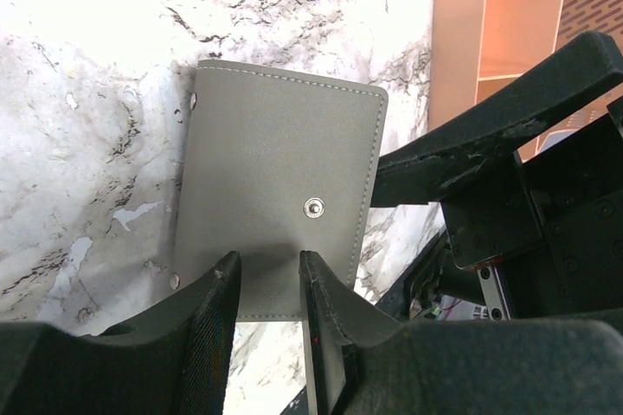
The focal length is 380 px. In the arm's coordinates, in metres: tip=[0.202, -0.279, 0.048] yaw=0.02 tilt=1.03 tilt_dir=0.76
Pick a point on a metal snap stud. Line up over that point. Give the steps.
Metal snap stud: pixel (315, 207)
Where the gripper would land: (257, 254)
Gap right in the image ≈ 0.022 m
Gap up in the image ≈ 0.018 m
Image right, in the arm's axes = (cos(yaw), sin(yaw)) = (cos(0.02), sin(0.02)) = (1.000, 0.020)
Image up, in the arm's axes = (-sin(yaw), cos(yaw)) = (-0.020, 1.000)
Move = gap right × image right + gap up × image up = 0.022 × (1.000, 0.020) + 0.018 × (-0.020, 1.000) = (0.022, 0.018) m
Target = tip + move = (0.202, -0.279) + (0.022, 0.018) = (0.224, -0.261) m
Distance to move = √(0.022² + 0.018²) = 0.028 m
Lined up already (within 0.02 m)? 0.028 ≥ 0.02, so no
